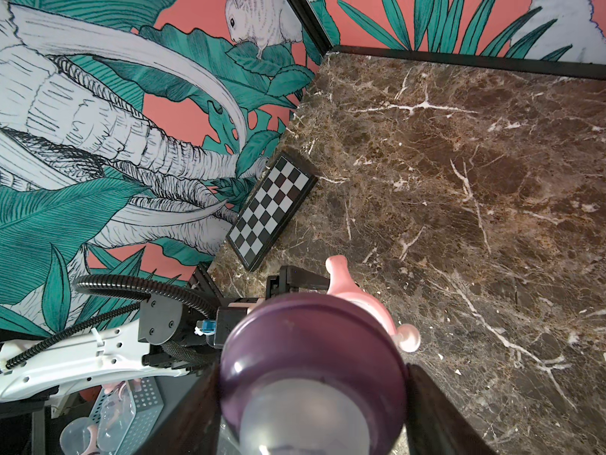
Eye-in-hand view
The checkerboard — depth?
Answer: 652 mm
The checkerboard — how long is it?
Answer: 278 mm
